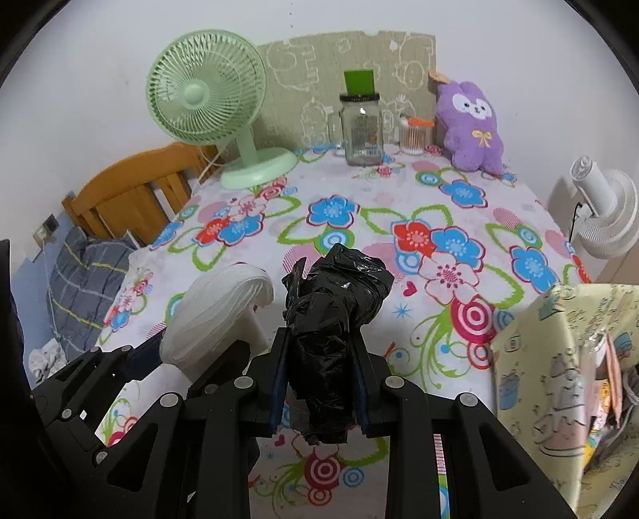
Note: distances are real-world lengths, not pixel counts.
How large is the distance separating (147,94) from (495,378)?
60.6 centimetres

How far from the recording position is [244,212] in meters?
0.38

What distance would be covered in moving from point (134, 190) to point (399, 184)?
32.19 inches

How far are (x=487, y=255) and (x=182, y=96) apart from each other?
48.3 cm

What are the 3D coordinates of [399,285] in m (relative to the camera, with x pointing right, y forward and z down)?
(0.083, 0.240, 0.012)

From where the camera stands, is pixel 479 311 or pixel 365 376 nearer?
pixel 365 376

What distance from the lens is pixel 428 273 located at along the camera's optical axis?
9.61 inches

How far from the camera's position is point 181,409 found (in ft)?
0.20

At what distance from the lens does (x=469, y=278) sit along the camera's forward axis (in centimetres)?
23.0

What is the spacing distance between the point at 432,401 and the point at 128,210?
102.0 cm

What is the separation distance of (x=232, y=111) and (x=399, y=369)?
0.41 metres

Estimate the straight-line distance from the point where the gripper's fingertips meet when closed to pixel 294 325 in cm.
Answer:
3.3

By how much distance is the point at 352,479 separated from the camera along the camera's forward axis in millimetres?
131

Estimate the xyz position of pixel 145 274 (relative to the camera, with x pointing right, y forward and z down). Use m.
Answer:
(-0.273, 0.322, 0.002)

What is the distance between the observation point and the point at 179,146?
51.8 cm

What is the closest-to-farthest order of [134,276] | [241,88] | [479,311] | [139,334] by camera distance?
[479,311]
[139,334]
[241,88]
[134,276]

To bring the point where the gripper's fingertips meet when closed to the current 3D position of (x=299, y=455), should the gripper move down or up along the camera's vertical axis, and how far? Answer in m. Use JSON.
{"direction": "down", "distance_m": 0.101}

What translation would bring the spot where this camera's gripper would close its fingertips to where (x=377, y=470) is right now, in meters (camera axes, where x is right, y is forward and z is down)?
(0.042, 0.003, 0.106)

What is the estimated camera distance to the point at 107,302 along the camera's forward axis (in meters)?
0.60

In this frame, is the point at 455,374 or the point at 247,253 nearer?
the point at 455,374

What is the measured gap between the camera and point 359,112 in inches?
14.00

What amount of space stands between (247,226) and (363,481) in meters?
0.34

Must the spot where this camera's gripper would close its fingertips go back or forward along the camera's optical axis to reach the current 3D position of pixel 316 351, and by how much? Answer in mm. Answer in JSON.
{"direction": "back", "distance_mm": 34}

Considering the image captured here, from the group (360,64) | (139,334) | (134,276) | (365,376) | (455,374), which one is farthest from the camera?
(360,64)

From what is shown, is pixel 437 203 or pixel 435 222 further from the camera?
pixel 437 203

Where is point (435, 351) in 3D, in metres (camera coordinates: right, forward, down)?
(0.101, 0.187, 0.067)

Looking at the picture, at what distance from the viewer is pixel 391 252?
0.892 feet
